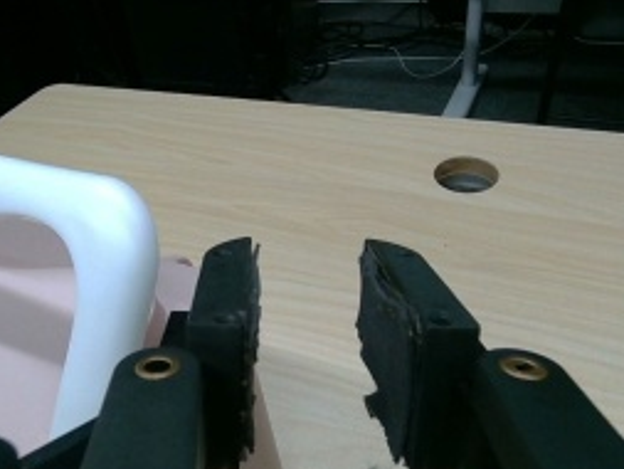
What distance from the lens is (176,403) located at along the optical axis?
0.06 metres

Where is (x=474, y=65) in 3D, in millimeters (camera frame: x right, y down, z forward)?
(482, -507, 1674)

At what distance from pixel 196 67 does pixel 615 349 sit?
167.3 centimetres

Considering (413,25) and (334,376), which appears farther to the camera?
(413,25)

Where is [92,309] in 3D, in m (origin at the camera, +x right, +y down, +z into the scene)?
(-0.043, 0.015, 0.101)

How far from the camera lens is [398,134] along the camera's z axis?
1.637ft

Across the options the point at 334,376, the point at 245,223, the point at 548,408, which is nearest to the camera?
the point at 548,408

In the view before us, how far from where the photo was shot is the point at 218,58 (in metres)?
1.73

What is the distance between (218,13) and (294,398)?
1563mm

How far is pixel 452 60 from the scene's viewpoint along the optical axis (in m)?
1.91

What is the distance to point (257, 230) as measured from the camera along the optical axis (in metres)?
0.42

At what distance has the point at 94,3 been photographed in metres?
1.56

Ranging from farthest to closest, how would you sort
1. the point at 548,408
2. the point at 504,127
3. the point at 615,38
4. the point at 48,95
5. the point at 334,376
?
the point at 615,38, the point at 48,95, the point at 504,127, the point at 334,376, the point at 548,408

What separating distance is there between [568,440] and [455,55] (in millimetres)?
2044

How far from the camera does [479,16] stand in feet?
5.13

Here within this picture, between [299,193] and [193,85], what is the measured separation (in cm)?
149.0

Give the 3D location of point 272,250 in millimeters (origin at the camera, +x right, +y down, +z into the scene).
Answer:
(-31, 12, 401)

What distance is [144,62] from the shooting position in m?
1.78

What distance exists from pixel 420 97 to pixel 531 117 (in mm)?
336

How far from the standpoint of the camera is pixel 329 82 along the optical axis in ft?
6.26

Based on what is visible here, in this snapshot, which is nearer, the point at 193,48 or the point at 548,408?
the point at 548,408

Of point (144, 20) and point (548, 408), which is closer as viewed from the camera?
point (548, 408)

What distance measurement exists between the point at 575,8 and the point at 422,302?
4.070 ft
